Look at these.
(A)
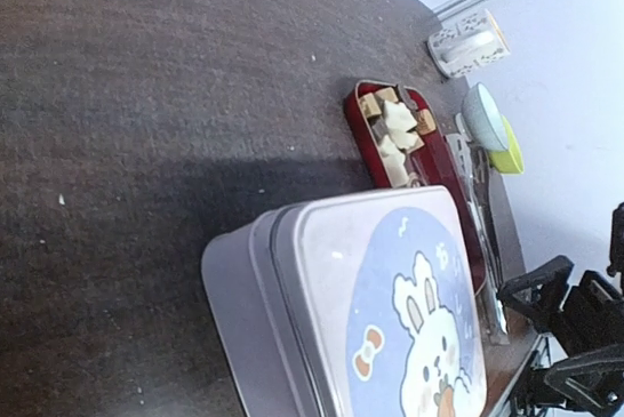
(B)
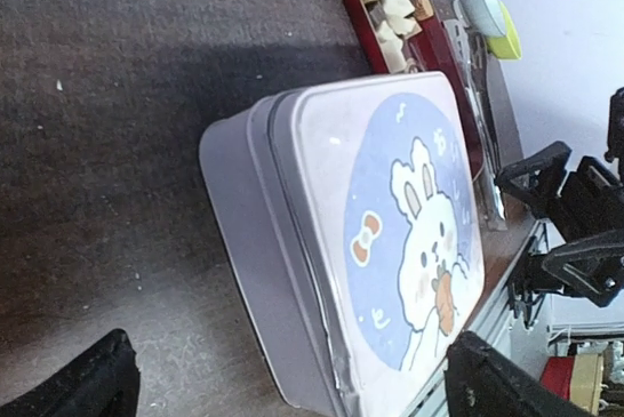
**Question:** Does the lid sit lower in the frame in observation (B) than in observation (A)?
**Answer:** no

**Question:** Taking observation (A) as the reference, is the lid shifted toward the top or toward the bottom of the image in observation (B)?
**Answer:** toward the top

